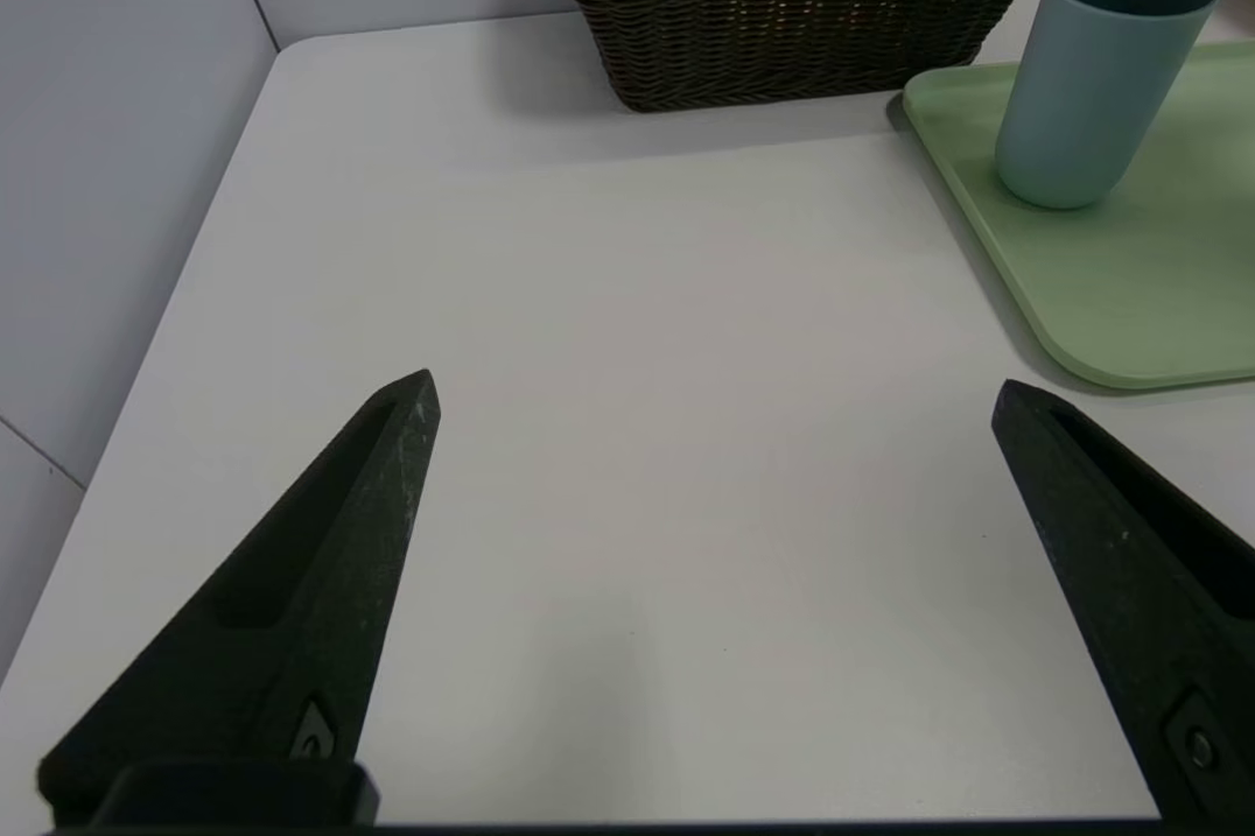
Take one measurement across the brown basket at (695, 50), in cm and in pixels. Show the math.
Real span ≈ 23.9 cm
Opposite edges: (601, 54), (974, 54)
Span in pixels = 974 − 601 = 373 px
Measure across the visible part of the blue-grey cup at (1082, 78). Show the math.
Real span ≈ 6.9 cm
Opposite edges: (1025, 48), (1154, 116)
Span in pixels = √((1154 − 1025)² + (116 − 48)²) = 146 px
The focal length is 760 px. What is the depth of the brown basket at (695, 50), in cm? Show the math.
Depth = focal length × real span ÷ span in pixels = 760 × 23.9 ÷ 373 = 48.7 cm
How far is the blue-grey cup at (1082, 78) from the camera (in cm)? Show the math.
Depth = focal length × real span ÷ span in pixels = 760 × 6.9 ÷ 146 = 35.9 cm
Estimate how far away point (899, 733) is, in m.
0.245
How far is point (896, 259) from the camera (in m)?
0.389
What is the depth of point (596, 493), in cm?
30.9
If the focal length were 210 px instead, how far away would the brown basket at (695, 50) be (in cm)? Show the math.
Depth = focal length × real span ÷ span in pixels = 210 × 23.9 ÷ 373 = 13.5 cm
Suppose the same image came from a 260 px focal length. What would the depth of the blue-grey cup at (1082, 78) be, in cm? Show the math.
Depth = focal length × real span ÷ span in pixels = 260 × 6.9 ÷ 146 = 12.3 cm
